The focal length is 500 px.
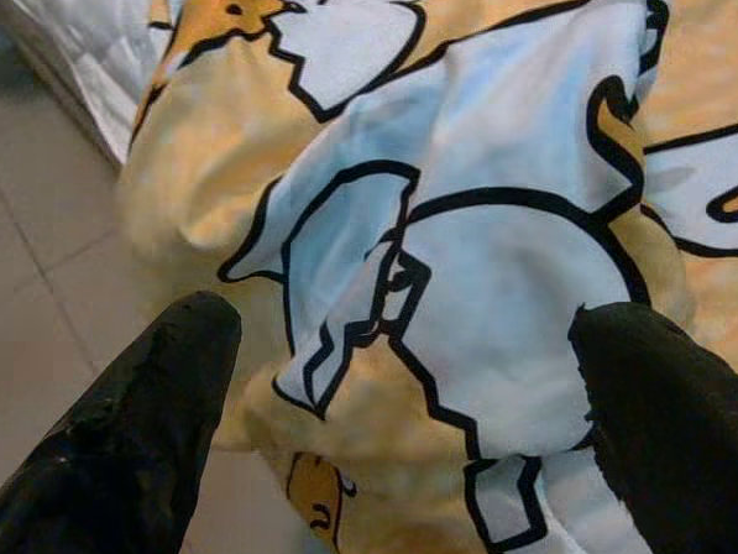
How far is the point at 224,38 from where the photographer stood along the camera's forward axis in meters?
0.257

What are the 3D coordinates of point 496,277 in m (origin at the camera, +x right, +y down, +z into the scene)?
(0.045, 0.000, 0.178)

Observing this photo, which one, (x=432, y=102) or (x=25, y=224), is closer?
(x=432, y=102)

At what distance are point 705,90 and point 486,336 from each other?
17.7 centimetres

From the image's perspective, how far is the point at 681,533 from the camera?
69 mm

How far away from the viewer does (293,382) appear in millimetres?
248

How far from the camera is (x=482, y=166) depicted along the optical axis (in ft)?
0.581

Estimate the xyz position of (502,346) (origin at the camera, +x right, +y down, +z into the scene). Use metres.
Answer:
(0.048, 0.025, 0.182)

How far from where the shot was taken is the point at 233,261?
0.817ft

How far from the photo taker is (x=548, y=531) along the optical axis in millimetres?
195

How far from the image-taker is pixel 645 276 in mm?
159

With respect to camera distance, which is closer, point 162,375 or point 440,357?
point 162,375

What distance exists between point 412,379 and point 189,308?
0.419 feet

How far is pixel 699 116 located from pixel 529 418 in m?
0.170

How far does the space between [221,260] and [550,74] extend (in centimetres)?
16.8

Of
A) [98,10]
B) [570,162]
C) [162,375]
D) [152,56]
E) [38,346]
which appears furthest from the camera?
[38,346]

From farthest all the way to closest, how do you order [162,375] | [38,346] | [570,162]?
[38,346]
[570,162]
[162,375]

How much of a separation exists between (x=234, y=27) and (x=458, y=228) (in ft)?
0.554

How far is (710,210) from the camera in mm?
211

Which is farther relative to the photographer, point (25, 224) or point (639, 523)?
point (25, 224)

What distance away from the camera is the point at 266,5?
28.2 centimetres

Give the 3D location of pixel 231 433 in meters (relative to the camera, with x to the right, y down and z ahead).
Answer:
(-0.091, 0.104, 0.331)

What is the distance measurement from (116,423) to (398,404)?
0.513 feet
